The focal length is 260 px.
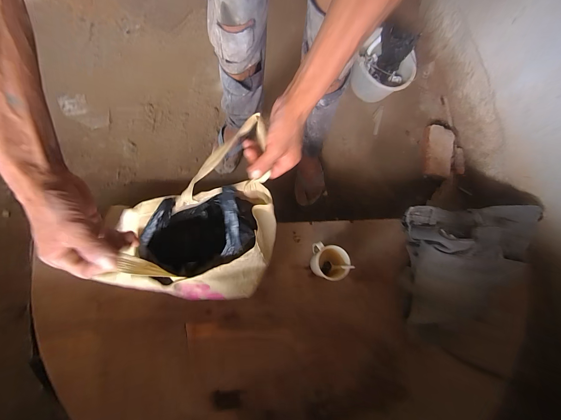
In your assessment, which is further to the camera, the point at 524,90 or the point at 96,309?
the point at 524,90

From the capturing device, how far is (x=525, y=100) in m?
0.78

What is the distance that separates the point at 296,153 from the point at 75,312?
0.69 m

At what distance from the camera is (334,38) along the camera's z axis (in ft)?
1.08

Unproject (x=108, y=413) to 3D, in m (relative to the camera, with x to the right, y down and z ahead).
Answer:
(-0.395, 0.468, 0.605)

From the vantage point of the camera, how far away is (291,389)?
664mm

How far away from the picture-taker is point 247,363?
0.68 m

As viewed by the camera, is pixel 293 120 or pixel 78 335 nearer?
pixel 293 120

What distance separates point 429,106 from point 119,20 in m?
1.40

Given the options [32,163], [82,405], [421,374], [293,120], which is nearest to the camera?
[32,163]

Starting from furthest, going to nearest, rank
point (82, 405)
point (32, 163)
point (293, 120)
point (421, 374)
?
point (421, 374)
point (82, 405)
point (293, 120)
point (32, 163)

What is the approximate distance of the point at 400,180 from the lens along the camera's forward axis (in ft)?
3.48

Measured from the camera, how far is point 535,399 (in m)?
0.82

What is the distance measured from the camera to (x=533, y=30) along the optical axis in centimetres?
74.8

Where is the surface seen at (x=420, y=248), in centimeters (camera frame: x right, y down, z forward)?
(38.8, 10.7, 73.1)

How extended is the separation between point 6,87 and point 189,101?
89.4cm

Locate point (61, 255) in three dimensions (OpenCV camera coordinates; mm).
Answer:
(-234, 49, 281)

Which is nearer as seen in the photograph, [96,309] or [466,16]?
[96,309]

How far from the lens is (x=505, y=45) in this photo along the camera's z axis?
0.83 m

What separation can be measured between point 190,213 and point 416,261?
619mm

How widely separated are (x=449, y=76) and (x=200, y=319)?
131.2cm

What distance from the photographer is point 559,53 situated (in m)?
0.68

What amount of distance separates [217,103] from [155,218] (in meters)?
0.77
